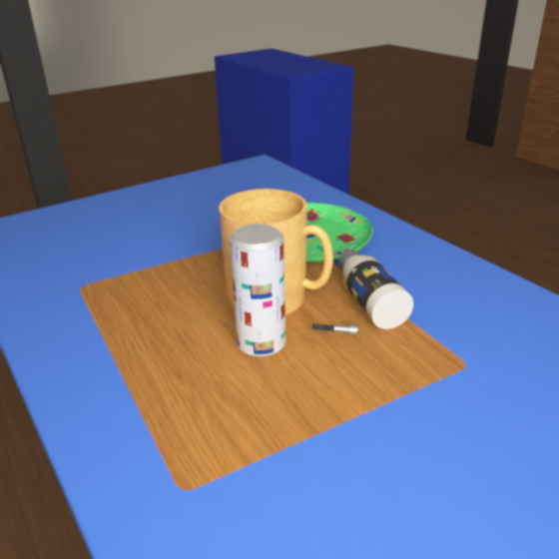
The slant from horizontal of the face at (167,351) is 0°.
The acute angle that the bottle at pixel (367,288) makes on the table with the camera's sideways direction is 73°.
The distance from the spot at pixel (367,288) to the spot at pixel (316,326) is 7.1 cm.
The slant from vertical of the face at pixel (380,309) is 0°.
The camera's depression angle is 31°.
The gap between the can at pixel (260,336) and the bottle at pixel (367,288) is 9.4 cm.
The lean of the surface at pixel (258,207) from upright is 0°.
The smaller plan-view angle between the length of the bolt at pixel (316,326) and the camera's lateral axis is 10°.
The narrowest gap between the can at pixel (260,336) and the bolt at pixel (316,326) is 3.2 cm.
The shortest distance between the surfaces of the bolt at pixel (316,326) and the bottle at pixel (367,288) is 1.7 cm.
